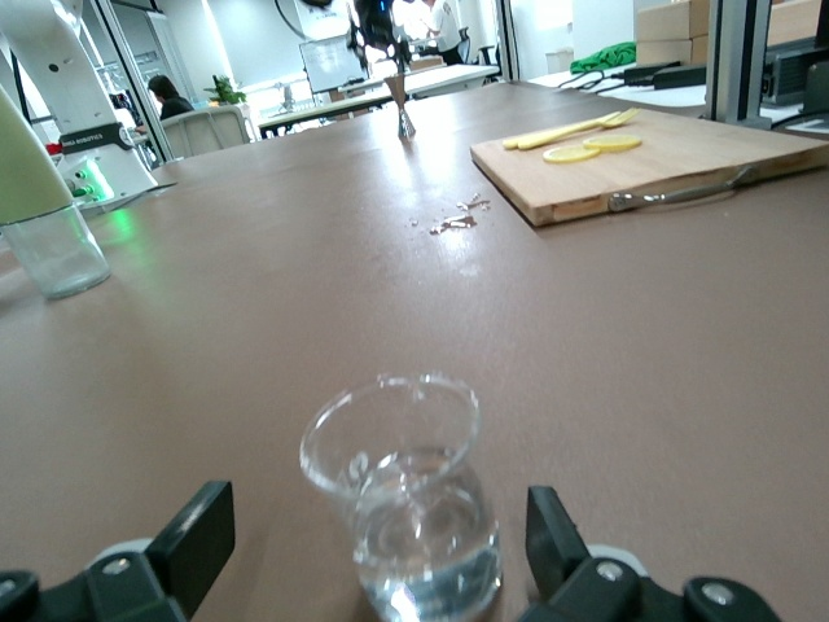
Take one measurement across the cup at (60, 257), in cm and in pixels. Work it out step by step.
True size ~ 8.1 cm
Endpoints: (37, 217), (79, 291)
Size in pixels = sqrt((79 - 37)**2 + (291 - 217)**2) = 85 px
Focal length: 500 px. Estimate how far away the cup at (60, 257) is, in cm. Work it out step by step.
Distance = focal length * true size / size in pixels = 500 * 8.1 / 85 = 47.6 cm
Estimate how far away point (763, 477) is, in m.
0.16
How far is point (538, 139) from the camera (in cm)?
58.8
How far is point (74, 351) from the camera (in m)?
0.38
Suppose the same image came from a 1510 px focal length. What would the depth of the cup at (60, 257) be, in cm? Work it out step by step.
Distance = focal length * true size / size in pixels = 1510 * 8.1 / 85 = 143.9 cm
